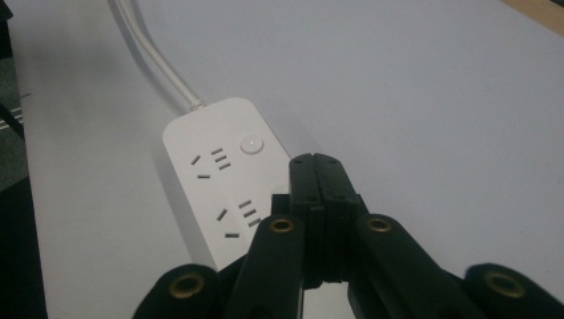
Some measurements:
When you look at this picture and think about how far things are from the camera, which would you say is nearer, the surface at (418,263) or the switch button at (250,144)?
surface at (418,263)
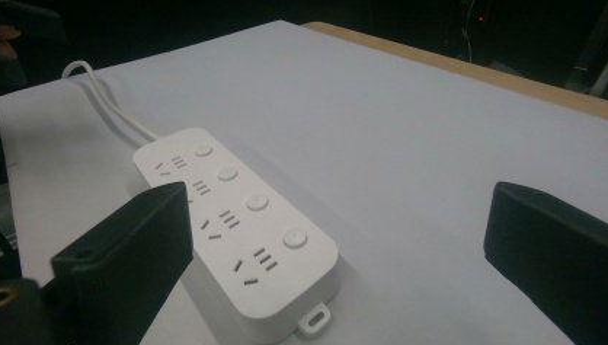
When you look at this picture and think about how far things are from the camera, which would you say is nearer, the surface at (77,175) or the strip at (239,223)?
strip at (239,223)
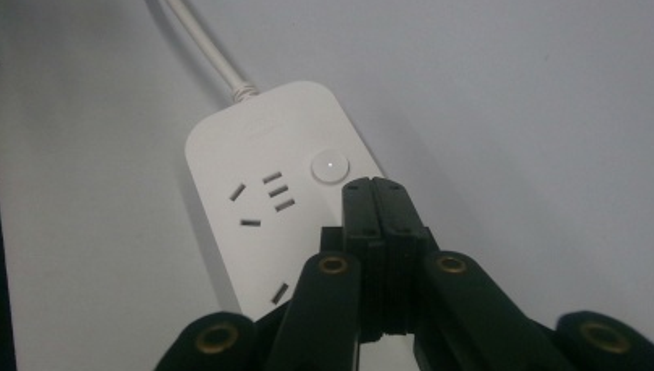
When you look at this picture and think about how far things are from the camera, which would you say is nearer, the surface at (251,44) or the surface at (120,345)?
surface at (120,345)
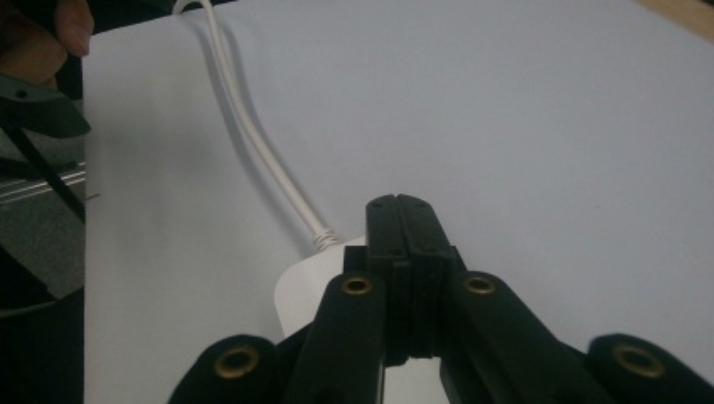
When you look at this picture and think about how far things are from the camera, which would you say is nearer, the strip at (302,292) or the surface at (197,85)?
strip at (302,292)
